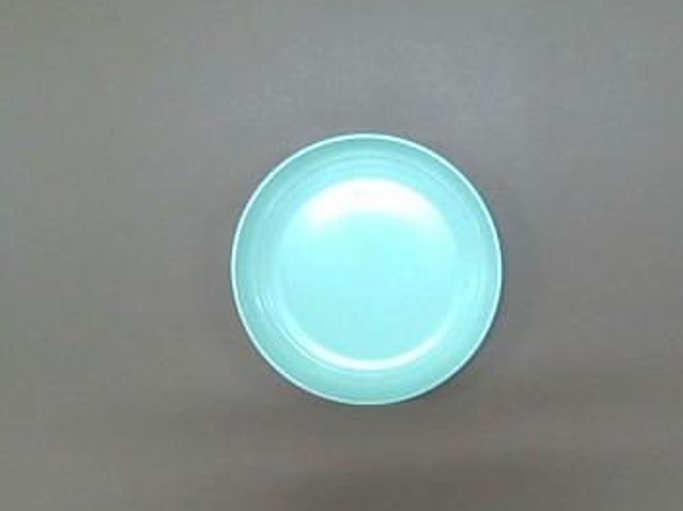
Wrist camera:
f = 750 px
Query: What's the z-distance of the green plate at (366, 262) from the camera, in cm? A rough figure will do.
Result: It's roughly 57 centimetres from the lens.
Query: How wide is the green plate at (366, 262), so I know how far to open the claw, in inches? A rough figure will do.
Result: That'd be about 8 inches.
